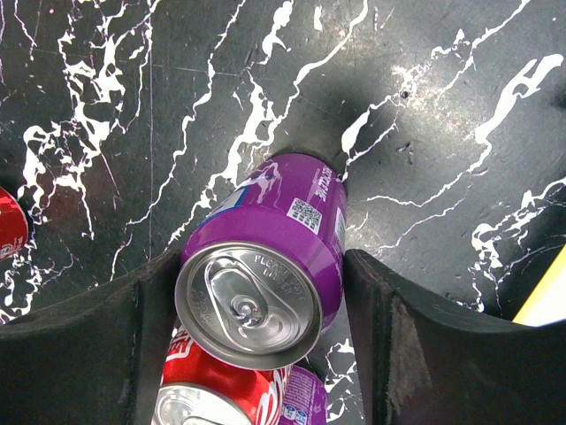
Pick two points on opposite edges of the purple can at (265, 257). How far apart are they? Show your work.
Actual size ≈ 6.0 cm
Endpoints: (210, 213), (335, 313)
Size in the image = √((335 − 210)² + (313 − 213)²) = 160 px
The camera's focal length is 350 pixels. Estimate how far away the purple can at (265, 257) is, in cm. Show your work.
Depth = focal length × actual size ÷ size in the image = 350 × 6.0 ÷ 160 = 13.1 cm
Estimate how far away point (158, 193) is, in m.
0.247
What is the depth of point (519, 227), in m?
0.203
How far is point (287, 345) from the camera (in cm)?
13.0
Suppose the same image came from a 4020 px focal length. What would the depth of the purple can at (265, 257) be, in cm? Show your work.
Depth = focal length × actual size ÷ size in the image = 4020 × 6.0 ÷ 160 = 150.8 cm
